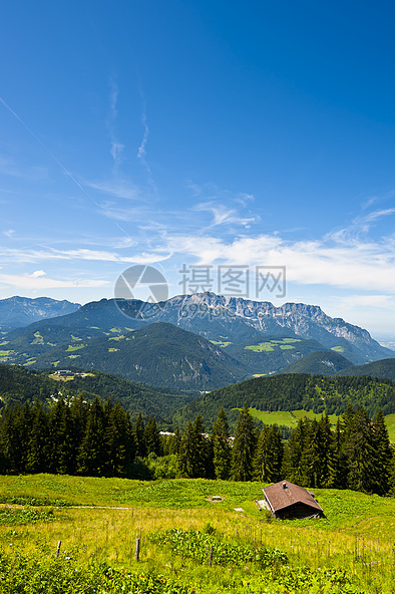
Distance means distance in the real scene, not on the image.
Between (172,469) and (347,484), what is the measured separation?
36.1 metres

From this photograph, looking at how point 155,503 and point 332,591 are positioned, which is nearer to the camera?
point 332,591

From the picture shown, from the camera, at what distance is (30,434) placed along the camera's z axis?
59609mm

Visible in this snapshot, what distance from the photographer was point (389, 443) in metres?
59.0

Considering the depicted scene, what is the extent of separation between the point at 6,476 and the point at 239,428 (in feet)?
145

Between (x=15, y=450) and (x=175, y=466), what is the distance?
3335 centimetres

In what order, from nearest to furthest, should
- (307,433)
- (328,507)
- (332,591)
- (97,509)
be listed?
(332,591)
(97,509)
(328,507)
(307,433)

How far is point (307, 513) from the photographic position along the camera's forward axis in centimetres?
3550

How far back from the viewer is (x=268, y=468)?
201 ft

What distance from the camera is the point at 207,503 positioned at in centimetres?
3995

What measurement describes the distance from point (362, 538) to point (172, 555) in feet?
49.6

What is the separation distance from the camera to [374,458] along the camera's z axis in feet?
180

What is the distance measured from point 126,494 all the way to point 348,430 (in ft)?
157

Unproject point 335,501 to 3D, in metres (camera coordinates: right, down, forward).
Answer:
(19.20, 28.62, 41.26)

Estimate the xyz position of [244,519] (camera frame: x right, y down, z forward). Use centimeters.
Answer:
(423, 2021, 2688)

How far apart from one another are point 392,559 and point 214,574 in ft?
26.4

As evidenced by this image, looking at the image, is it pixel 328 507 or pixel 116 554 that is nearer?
pixel 116 554

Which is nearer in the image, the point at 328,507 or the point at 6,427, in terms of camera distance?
the point at 328,507

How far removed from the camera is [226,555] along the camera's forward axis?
43.7 feet

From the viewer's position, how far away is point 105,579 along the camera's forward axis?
10266mm

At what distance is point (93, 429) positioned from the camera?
6118 cm

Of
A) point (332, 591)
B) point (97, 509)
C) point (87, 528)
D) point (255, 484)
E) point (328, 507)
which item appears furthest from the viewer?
point (255, 484)

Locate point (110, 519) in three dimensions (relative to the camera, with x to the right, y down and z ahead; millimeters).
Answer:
(-7178, 18581, 24813)
